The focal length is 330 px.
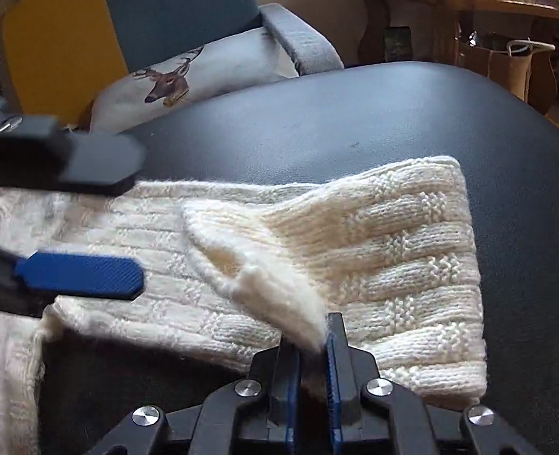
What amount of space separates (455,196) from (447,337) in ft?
0.203

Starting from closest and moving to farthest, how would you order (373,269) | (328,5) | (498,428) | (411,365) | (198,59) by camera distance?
1. (498,428)
2. (411,365)
3. (373,269)
4. (198,59)
5. (328,5)

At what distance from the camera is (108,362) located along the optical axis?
0.164 metres

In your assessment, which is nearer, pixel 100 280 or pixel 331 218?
pixel 100 280

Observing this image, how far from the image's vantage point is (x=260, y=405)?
75mm

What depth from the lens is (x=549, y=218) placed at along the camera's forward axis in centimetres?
16.4

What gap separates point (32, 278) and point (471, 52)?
3.188 feet

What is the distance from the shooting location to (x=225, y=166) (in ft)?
0.876

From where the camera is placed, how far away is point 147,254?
0.206 m

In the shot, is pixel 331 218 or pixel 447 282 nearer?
pixel 447 282

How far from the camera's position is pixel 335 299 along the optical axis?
0.141 m

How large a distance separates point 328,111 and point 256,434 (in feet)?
0.924

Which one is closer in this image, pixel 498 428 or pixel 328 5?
pixel 498 428

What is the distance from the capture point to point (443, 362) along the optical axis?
103 mm

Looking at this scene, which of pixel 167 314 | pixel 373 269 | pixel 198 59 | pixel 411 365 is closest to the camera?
pixel 411 365

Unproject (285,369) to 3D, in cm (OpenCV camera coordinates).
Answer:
(0.1, 4.1, 9.0)

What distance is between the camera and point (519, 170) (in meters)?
0.197

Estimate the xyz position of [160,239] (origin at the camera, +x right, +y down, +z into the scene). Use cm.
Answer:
(-7.9, 0.8, 21.2)

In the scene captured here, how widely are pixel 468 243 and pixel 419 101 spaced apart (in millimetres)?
213

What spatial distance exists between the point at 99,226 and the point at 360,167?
0.206m

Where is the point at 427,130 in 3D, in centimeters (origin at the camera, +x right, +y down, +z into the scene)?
(12.2, -8.2, 24.9)

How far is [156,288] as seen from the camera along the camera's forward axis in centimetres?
18.7

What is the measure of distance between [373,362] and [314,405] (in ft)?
0.186
